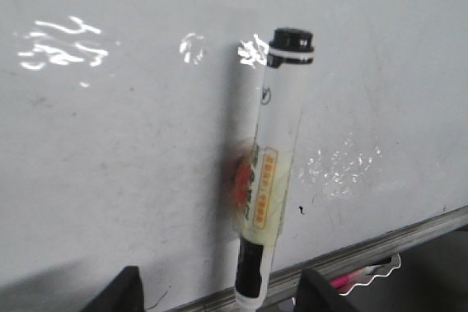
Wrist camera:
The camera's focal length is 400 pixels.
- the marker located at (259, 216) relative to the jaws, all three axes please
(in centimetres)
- right: 1.5 cm, up: 0.4 cm, forward: 4.4 cm
